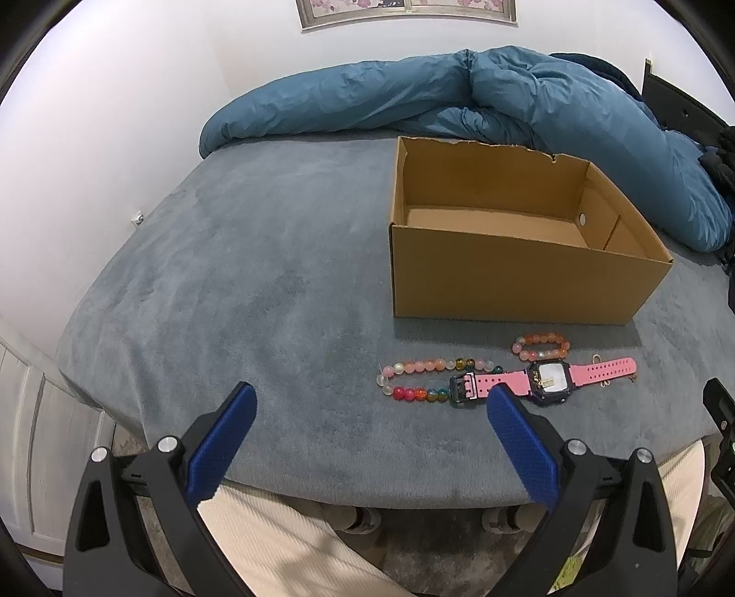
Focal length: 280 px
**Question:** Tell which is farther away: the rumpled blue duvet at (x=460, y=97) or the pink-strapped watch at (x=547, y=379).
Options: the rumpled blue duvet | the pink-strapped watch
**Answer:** the rumpled blue duvet

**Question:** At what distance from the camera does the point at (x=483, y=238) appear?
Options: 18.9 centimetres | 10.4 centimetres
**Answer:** 18.9 centimetres

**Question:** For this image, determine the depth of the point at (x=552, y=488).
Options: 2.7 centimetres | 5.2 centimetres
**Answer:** 5.2 centimetres

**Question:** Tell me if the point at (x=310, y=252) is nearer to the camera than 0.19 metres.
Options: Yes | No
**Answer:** No

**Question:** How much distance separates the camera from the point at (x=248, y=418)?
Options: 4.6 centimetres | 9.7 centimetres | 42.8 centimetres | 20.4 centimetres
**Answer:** 9.7 centimetres

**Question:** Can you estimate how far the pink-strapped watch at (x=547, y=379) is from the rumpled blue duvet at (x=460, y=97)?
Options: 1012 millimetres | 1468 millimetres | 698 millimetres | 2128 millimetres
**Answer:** 698 millimetres

